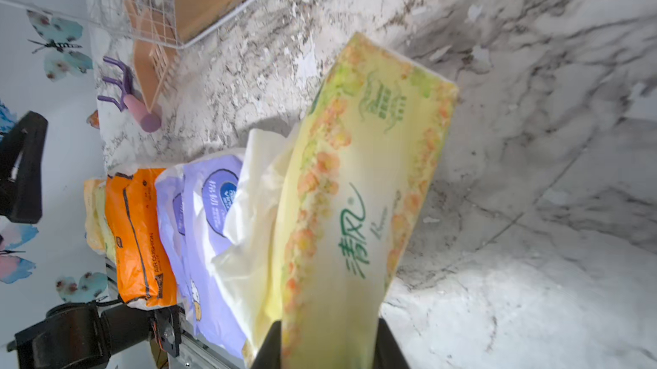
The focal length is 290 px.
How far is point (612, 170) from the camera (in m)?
0.116
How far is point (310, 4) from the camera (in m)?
0.210
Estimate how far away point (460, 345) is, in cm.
16.0
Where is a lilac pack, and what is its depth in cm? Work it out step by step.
Location: (197, 185)
Edges: (198, 160), (201, 333)
Apparent size = √((201 - 198)² + (333 - 160)²) = 173 px
Real size ≈ 13.3 cm
Depth = focal length · real size / apparent size = 290 · 13.3 / 173 = 22.3 cm
